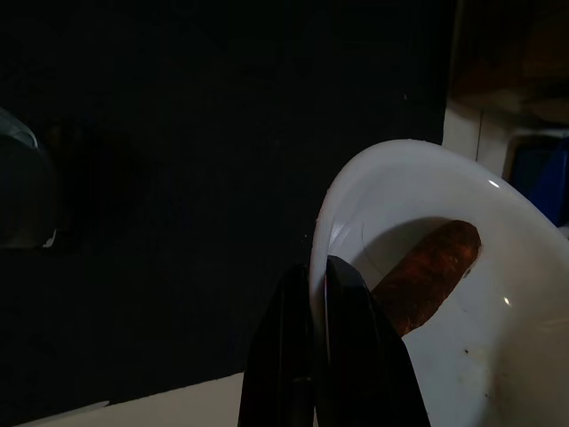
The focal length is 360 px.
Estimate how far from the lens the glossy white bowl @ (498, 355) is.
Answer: Looks like 16 cm.
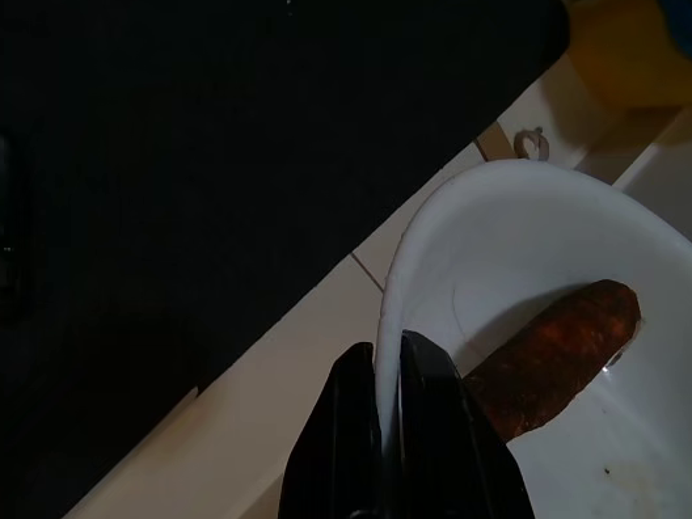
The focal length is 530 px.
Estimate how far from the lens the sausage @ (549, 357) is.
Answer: Looks like 13 cm.
